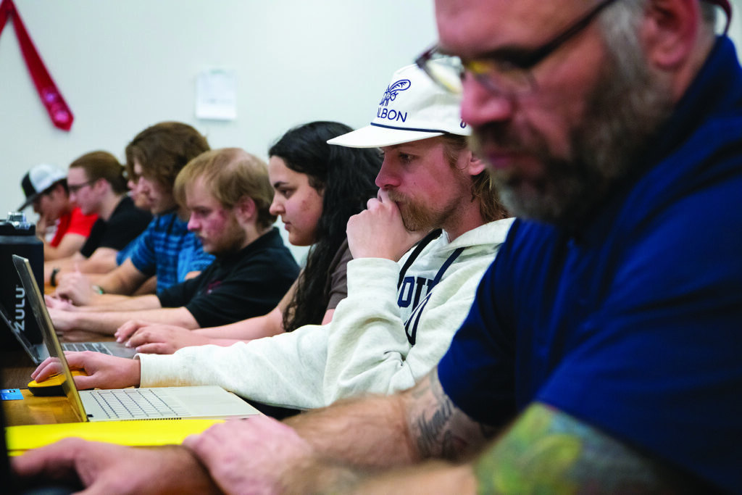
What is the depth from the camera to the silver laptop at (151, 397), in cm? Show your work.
Edges: (12, 255), (255, 414)
Actual span across the line of sight ≈ 43.4 cm
Span in pixels = √((255 - 12)² + (414 - 255)²) = 290 px
Focal length ≈ 720 px
Distance = focal length × actual span / span in pixels = 720 × 43.4 / 290 = 107.8 cm
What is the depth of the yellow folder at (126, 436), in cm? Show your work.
Edges: (6, 435), (221, 421)
Actual span across the line of sight ≈ 25.4 cm
Span in pixels = √((221 - 6)² + (435 - 421)²) = 215 px
Distance = focal length × actual span / span in pixels = 720 × 25.4 / 215 = 85.1 cm
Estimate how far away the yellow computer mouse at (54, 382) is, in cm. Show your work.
Edges: (28, 389), (86, 373)
Actual span across the line of sight ≈ 9.7 cm
Span in pixels = √((86 - 28)² + (389 - 373)²) = 60 px
Distance = focal length × actual span / span in pixels = 720 × 9.7 / 60 = 116.4 cm
